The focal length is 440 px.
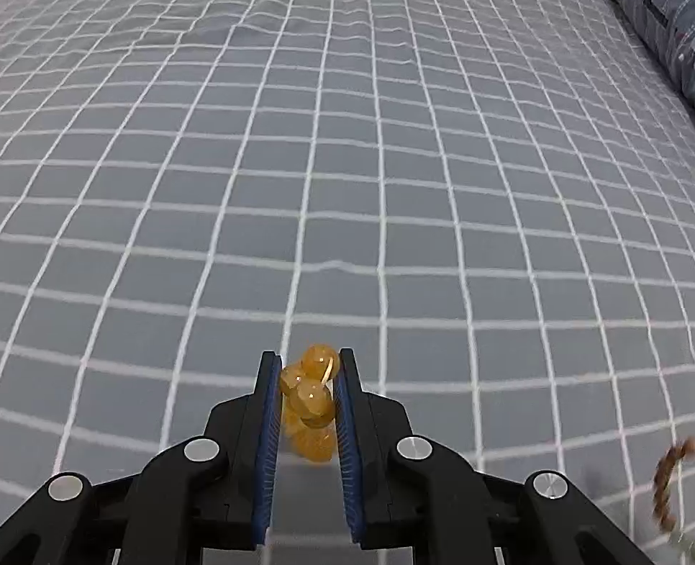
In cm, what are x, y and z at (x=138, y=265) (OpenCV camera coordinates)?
(-11.8, -0.9, 23.1)

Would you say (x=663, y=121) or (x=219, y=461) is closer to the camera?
(x=219, y=461)

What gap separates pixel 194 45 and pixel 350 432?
0.423 m

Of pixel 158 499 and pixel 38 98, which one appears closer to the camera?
pixel 158 499

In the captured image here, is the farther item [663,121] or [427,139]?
[663,121]

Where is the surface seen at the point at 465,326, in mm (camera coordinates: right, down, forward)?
(67, 25, 242)

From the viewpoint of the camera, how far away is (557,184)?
336 millimetres

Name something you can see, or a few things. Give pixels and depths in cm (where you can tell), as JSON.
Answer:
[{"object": "amber bead bracelet", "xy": [309, 409]}, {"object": "grey checked bedspread", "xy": [237, 114], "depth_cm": 32.2}]

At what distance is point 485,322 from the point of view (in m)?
0.246

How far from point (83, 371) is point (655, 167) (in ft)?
1.783

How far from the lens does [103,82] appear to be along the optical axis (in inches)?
12.99

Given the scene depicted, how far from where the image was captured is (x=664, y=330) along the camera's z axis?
263mm

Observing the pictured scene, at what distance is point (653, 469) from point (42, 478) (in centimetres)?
33.3

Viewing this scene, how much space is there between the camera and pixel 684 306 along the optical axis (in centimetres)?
27.9

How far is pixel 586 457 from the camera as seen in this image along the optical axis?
0.677ft

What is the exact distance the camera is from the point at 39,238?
0.746 ft

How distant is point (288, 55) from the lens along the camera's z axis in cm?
38.5

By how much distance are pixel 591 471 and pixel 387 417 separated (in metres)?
0.187
